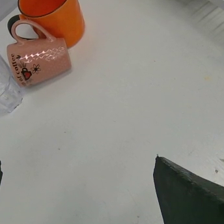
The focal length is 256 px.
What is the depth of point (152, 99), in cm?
36.4
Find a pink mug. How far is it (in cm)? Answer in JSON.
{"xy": [40, 60], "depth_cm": 38.0}
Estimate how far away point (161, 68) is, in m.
0.376
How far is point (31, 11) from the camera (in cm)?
41.0
